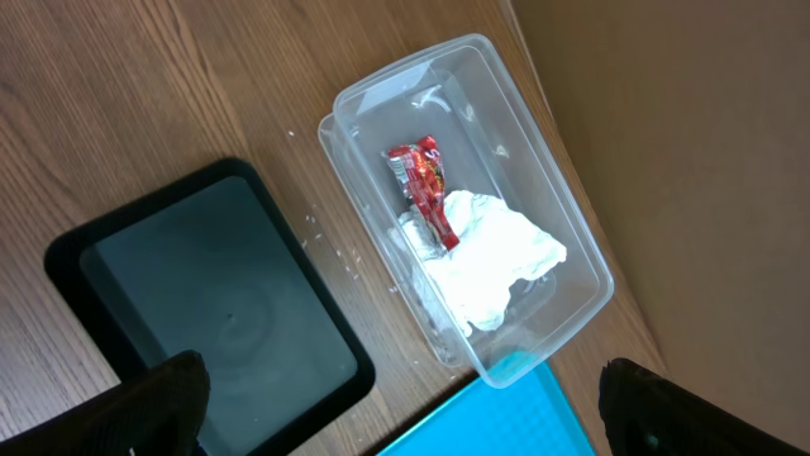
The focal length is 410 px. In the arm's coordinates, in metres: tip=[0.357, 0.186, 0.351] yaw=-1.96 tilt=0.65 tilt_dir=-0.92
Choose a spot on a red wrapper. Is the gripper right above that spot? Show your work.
Red wrapper: at (414, 158)
Spot straight below the gripper: (282, 291)
Error right in the picture ≈ 0.138 m
Error up in the picture ≈ 0.149 m
Picture right, in the arm's axes = (cos(yaw), sin(yaw)) = (cos(-1.96), sin(-1.96)) = (-0.379, -0.925)
Picture up, in the arm's axes = (-sin(yaw), cos(yaw)) = (0.925, -0.379)
Move = error right × picture right + error up × picture up = 0.138 × (-0.379, -0.925) + 0.149 × (0.925, -0.379) = (0.086, -0.184) m
Goal = tip + move = (0.357, 0.186) + (0.086, -0.184) = (0.443, 0.002) m
Length of the move = √(0.086² + (-0.184)²) = 0.203 m
Lined up (within 0.02 m)? 0.203 ≥ 0.02, so no
